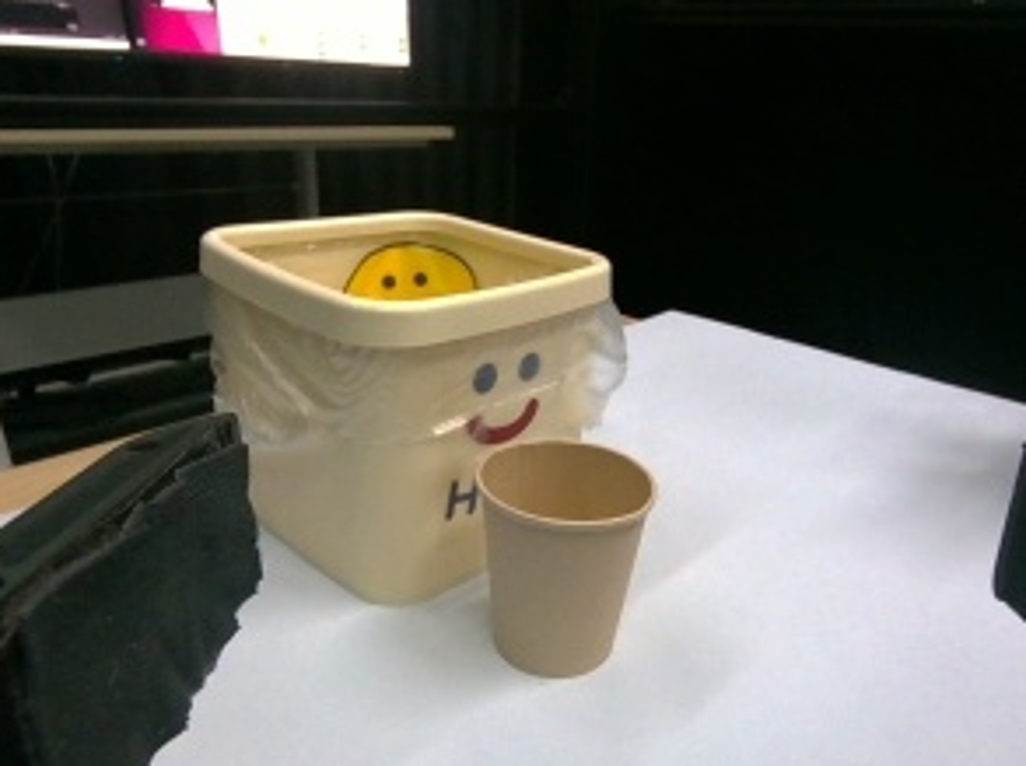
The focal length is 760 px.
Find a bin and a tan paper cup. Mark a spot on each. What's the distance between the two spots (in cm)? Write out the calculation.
Bin: pixel (379, 386), depth ≈ 30.8 cm
Tan paper cup: pixel (565, 491), depth ≈ 34.9 cm
Difference in the image plane ≈ 8.9 cm
Depth difference = 34.9 - 30.8 = 4.1 cm
Total distance = √(difference in the image plane² + depth difference²) = √(8.9² + 4.1²) = 9.8 cm
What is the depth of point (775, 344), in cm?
76.7
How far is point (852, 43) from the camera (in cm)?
117.9
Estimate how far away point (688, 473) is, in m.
0.500
